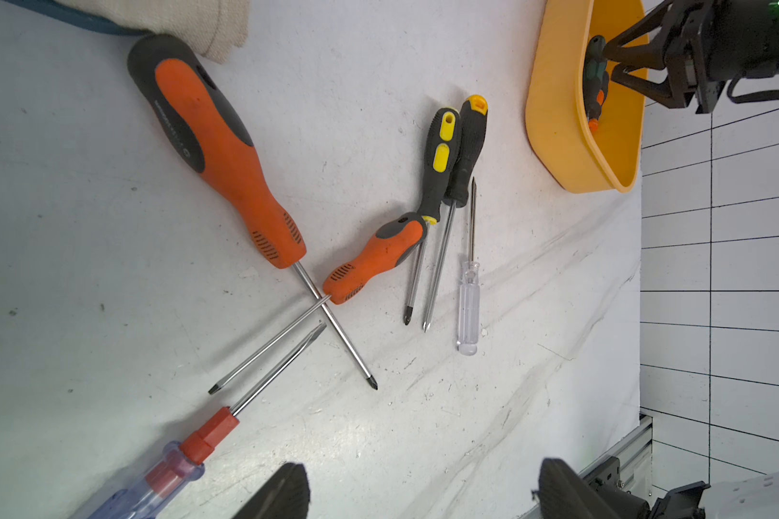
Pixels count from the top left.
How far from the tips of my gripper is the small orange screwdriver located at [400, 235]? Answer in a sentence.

From the end effector fingertips to the small orange screwdriver located at [400, 235] it is 143 millimeters.

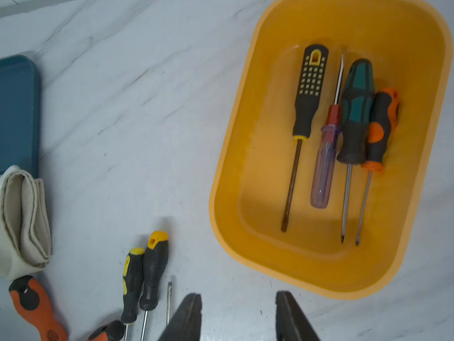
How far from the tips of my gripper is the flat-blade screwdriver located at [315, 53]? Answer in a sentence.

From the end effector fingertips to the flat-blade screwdriver located at [315, 53] it is 229 millimeters.

